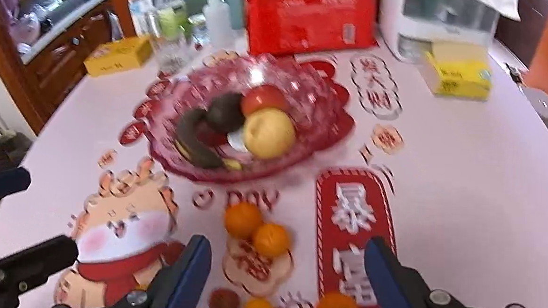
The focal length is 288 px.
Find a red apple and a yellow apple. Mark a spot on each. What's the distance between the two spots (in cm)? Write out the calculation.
Red apple: pixel (263, 98), depth ≈ 40.6 cm
Yellow apple: pixel (268, 133), depth ≈ 36.1 cm
Difference across the image ≈ 5.6 cm
Depth difference = 40.6 - 36.1 = 4.5 cm
Straight-line distance = sqrt(difference across the image^2 + depth difference^2) = sqrt(5.6^2 + 4.5^2) = 7.2 cm
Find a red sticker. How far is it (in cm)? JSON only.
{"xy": [329, 232], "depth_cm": 33.5}
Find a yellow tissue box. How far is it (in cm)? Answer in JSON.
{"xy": [458, 73], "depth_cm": 46.6}
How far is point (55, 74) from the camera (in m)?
1.124
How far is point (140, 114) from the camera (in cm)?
49.9
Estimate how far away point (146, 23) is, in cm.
63.2
